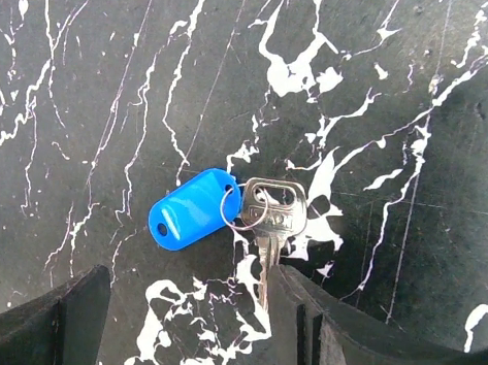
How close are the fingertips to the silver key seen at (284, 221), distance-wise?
The fingertips are 39 millimeters from the silver key seen at (284, 221).

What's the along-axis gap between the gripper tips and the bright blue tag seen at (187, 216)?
That'd be 23 millimeters.

